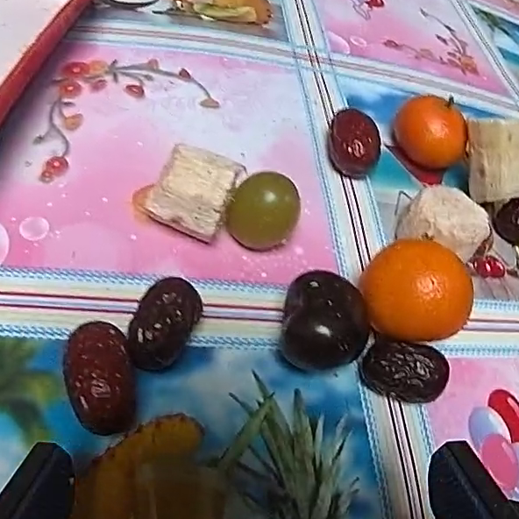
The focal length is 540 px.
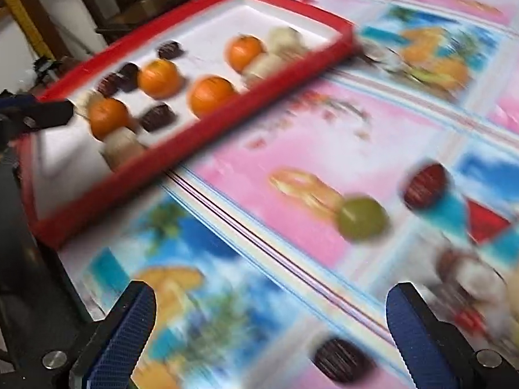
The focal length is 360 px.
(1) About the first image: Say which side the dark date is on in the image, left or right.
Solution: Left
